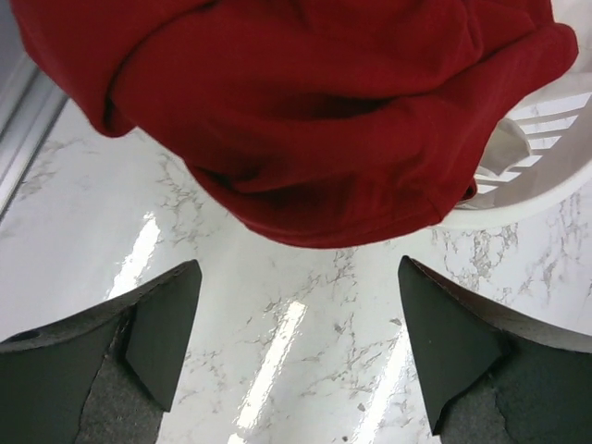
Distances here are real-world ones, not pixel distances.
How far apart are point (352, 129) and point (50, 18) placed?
0.363 ft

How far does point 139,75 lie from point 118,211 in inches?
7.50

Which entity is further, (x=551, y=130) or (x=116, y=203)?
(x=116, y=203)

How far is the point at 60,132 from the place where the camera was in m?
0.277

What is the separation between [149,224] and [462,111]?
244 mm

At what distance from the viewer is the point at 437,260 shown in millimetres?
376

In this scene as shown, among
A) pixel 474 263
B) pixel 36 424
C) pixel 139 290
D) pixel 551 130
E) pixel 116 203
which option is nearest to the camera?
pixel 36 424

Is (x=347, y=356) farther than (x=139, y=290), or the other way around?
(x=347, y=356)

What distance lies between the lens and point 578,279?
434mm

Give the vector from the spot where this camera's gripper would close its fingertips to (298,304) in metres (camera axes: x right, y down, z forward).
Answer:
(-0.001, 0.057, 0.186)

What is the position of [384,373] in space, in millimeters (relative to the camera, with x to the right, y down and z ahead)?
(84, 151, 363)

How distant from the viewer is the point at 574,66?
0.268 meters

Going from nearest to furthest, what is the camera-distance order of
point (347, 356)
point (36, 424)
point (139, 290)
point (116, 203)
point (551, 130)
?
1. point (36, 424)
2. point (139, 290)
3. point (551, 130)
4. point (116, 203)
5. point (347, 356)

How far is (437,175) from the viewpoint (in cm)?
16.4

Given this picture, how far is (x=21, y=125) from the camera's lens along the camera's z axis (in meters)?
0.269

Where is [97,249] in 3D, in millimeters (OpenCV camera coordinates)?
(-163, 21, 287)

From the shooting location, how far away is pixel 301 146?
0.140 m

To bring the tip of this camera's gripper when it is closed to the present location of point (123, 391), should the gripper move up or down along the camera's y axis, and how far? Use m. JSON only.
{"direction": "down", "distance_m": 0.022}

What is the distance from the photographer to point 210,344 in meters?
0.314

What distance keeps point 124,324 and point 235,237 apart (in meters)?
0.232

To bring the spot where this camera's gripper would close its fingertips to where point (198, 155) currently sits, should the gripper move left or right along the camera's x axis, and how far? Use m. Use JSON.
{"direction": "left", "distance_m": 0.039}

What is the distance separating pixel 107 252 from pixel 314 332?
0.192 meters

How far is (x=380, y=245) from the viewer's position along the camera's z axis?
14.03 inches

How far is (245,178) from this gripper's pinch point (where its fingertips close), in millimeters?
43

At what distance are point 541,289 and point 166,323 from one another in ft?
1.467

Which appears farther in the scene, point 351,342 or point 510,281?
point 510,281

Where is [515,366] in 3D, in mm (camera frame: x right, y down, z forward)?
(40, 27, 66)
